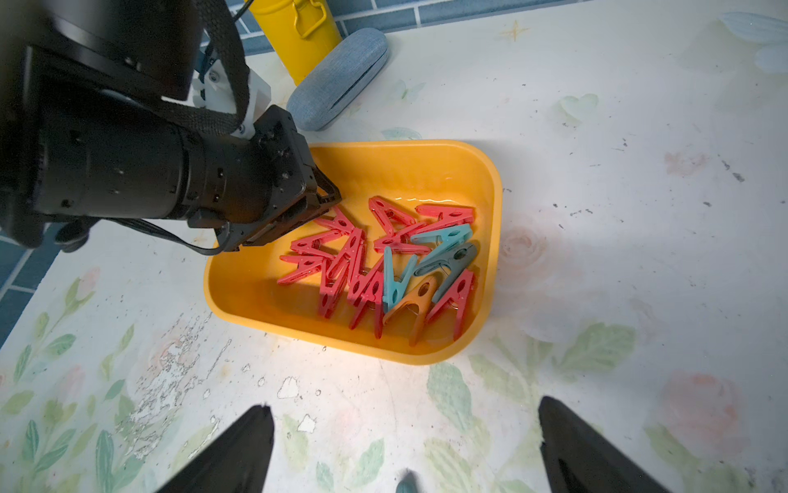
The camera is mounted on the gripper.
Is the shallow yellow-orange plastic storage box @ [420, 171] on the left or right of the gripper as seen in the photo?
Right.
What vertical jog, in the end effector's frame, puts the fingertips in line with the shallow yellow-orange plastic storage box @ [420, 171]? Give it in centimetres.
Up 3.5 cm.
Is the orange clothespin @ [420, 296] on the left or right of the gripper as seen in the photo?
Right.
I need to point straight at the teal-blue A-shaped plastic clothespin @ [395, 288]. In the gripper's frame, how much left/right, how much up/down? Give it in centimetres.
Left 0.3 cm / down 5.0 cm.
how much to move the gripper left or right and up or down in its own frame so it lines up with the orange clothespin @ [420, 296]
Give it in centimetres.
Right 1.8 cm / down 5.1 cm.
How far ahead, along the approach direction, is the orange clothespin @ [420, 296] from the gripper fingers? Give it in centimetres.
Roughly 13.9 cm.
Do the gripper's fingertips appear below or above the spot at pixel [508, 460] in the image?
Above.
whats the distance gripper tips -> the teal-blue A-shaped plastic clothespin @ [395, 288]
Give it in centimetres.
Roughly 15.9 cm.
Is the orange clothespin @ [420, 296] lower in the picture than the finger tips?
No.
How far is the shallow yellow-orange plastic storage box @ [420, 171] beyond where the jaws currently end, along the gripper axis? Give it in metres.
Roughly 0.207 m.
